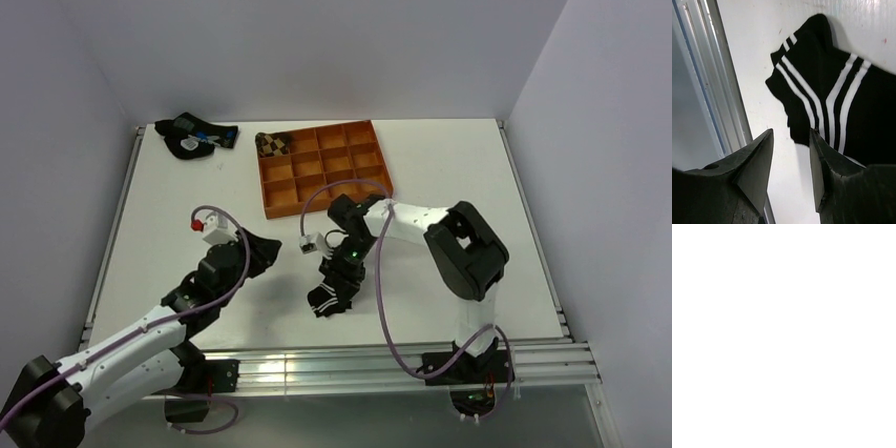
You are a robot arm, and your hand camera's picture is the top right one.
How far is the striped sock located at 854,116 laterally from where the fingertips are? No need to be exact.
It's 5 cm to the right.
